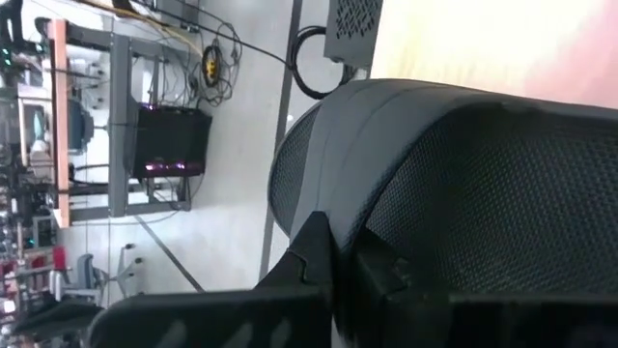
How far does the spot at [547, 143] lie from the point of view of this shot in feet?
The photo places the spot at [547, 143] at a depth of 0.4ft.

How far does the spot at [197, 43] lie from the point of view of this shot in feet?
The photo places the spot at [197, 43] at a depth of 7.2ft.

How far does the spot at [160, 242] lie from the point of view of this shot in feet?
The photo places the spot at [160, 242] at a depth of 9.8ft.

